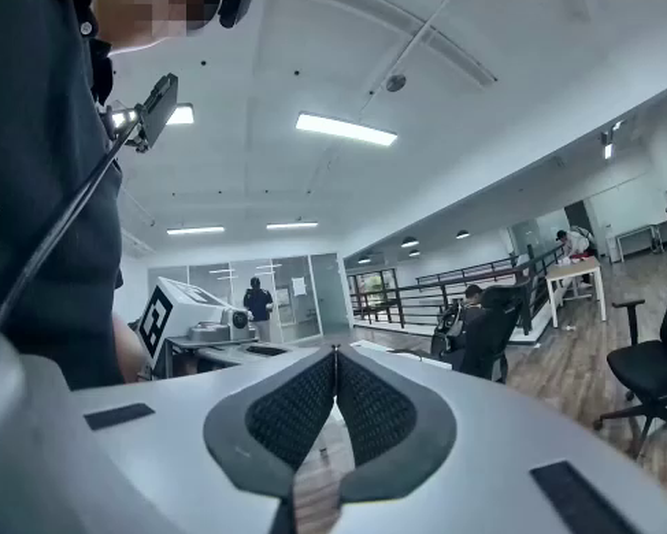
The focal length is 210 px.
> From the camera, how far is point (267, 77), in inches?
roughly 67.8 inches
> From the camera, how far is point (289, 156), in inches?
roughly 128.3 inches
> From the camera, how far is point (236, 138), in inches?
roughly 101.6 inches
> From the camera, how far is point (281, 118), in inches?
roughly 94.2 inches
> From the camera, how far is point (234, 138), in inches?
roughly 101.4 inches
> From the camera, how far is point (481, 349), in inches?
roughly 41.5 inches
